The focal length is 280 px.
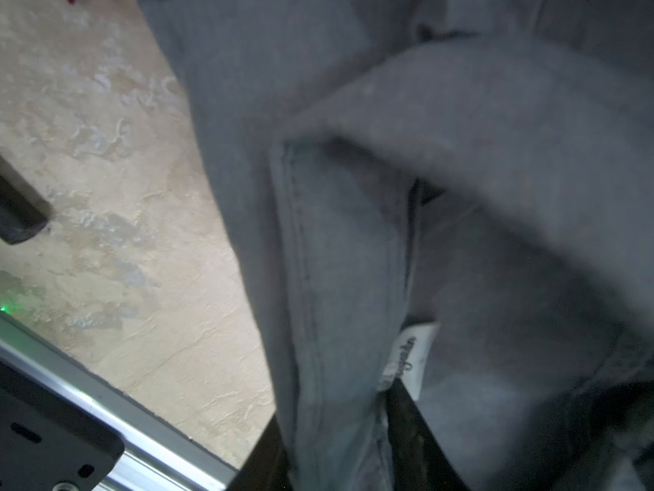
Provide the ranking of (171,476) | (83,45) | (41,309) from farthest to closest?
1. (171,476)
2. (41,309)
3. (83,45)

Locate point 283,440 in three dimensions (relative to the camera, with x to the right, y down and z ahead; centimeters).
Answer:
(-1.0, 4.5, 7.0)

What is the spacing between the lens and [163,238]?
0.133 meters

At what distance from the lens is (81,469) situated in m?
0.168

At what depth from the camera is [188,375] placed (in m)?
0.155

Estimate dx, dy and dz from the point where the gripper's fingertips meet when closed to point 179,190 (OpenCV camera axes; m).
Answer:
(-0.071, -0.072, 0.032)

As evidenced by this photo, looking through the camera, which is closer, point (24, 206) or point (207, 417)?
point (24, 206)

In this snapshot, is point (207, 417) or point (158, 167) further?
point (207, 417)

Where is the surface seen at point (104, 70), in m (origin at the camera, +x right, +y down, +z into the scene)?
(-0.086, -0.064, 0.113)

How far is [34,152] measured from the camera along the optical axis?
0.123 metres

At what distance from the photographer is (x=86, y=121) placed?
11.9 cm

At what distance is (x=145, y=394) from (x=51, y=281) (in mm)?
70

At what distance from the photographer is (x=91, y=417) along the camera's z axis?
16.5 centimetres

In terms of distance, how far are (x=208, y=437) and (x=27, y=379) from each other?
0.318 ft

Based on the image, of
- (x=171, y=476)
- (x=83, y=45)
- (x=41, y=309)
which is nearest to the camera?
(x=83, y=45)

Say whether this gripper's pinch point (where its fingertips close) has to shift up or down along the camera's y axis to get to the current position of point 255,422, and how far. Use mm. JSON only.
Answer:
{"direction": "down", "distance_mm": 46}

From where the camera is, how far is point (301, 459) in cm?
7.3

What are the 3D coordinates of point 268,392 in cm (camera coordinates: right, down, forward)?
(-3.2, 7.7, 15.8)

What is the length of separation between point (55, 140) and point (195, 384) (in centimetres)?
12.4

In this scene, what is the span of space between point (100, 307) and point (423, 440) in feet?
0.510

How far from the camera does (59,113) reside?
0.118 meters

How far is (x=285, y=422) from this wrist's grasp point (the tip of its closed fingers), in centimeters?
2.8

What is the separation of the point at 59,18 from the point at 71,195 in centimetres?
6.3

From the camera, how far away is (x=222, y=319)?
145 millimetres

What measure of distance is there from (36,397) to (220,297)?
4.41 inches

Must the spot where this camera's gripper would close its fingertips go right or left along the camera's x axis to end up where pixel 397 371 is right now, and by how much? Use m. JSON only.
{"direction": "right", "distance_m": 0.021}

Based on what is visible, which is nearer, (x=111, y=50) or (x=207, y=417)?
(x=111, y=50)
